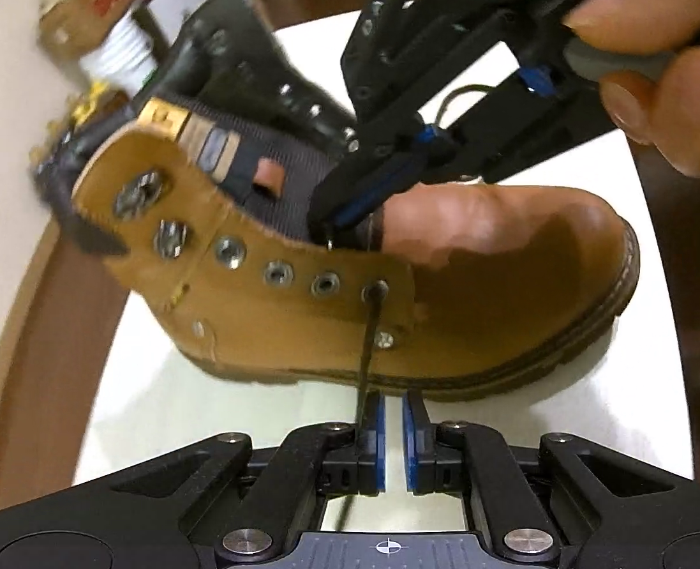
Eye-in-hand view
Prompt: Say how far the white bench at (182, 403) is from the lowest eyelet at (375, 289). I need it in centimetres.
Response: Around 19 cm, point to point.

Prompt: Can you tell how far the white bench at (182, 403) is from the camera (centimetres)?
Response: I'd estimate 32 cm.

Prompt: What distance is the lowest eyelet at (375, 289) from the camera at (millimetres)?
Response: The depth is 206 mm.

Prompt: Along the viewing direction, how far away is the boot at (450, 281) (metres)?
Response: Looks like 0.23 m.

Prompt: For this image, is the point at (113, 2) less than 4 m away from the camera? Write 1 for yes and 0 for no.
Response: 1

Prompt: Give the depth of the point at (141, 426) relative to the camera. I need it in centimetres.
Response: 32 cm or so.

